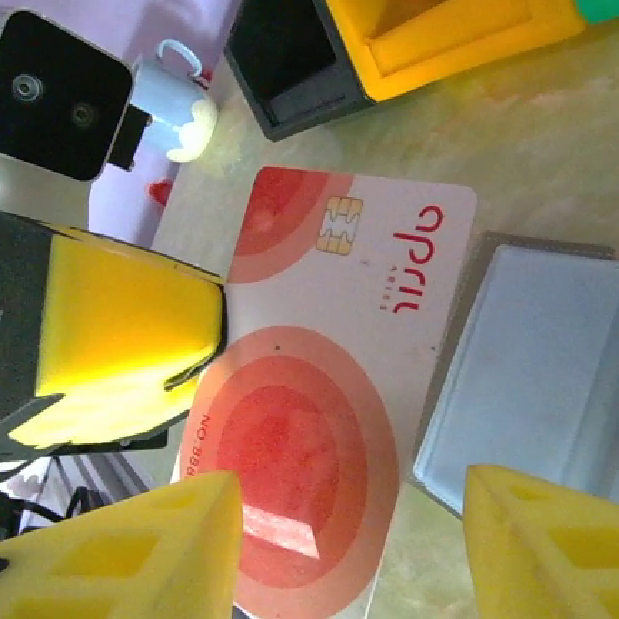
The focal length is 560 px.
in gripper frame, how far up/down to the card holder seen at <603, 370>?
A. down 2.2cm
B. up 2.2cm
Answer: A
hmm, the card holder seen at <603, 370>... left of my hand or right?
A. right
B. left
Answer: A
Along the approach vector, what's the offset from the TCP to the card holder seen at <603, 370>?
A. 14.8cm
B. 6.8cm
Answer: B
